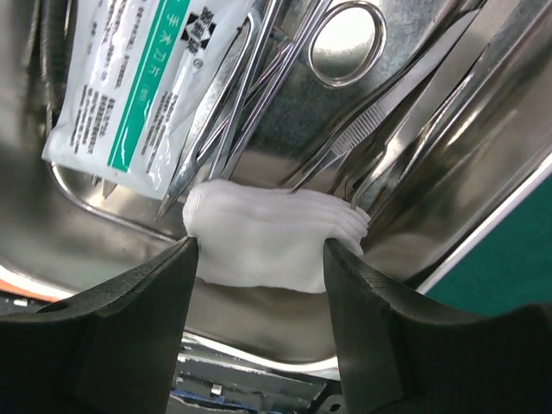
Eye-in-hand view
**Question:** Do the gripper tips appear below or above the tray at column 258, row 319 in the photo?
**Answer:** The gripper tips appear above the tray at column 258, row 319 in the photo.

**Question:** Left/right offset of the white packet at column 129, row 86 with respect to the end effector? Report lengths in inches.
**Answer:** It's 1.8 in to the left.

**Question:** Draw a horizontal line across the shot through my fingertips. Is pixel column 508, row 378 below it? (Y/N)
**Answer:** Y.

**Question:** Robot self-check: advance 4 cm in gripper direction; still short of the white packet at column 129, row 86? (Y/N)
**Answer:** N

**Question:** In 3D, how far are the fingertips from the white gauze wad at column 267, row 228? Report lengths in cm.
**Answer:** The fingertips are 1.5 cm from the white gauze wad at column 267, row 228.

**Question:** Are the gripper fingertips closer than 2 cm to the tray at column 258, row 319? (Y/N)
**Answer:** N

